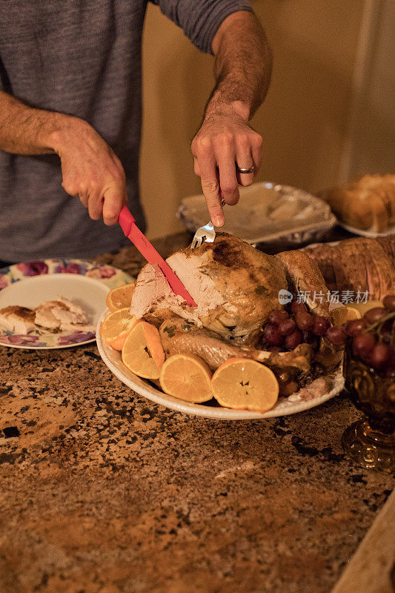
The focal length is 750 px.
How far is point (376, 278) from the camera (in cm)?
114.2
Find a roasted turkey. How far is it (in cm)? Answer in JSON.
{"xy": [216, 287], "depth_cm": 94.9}
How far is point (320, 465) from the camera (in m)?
0.866
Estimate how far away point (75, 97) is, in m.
1.295
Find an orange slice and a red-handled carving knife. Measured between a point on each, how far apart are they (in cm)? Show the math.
Orange slice: at (244, 385), depth: about 87.0 cm
Red-handled carving knife: at (152, 253), depth: about 99.2 cm
Offset across the image: about 19.8 cm
Depth offset = 99.2 - 87.0 = 12.2 cm
Total distance = sqrt(offset across the image^2 + depth offset^2) = sqrt(19.8^2 + 12.2^2) = 23.3 cm
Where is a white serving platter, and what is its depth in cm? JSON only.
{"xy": [210, 410], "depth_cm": 85.9}
